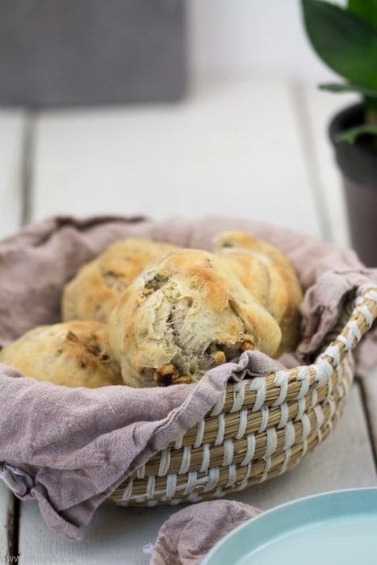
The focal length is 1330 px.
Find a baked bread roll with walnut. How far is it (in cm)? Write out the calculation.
Position in the image: (186, 321)
Edge pixels: (111, 339), (259, 303)
Apparent size = √((259 − 111)² + (339 − 303)²) = 152 px
Real size ≈ 7.4 cm
Distance = focal length × real size ÷ apparent size = 1330 × 7.4 ÷ 152 = 64.8 cm
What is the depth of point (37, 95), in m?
1.195
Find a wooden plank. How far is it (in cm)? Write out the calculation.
Position in the image: (180, 158)
Edge pixels: (35, 163), (301, 153)
Apparent size = √((301 − 35)² + (163 − 153)²) = 266 px
Real size ≈ 22.1 cm
Distance = focal length × real size ÷ apparent size = 1330 × 22.1 ÷ 266 = 110.5 cm
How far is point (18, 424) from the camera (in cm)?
63.0
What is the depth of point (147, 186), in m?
1.052
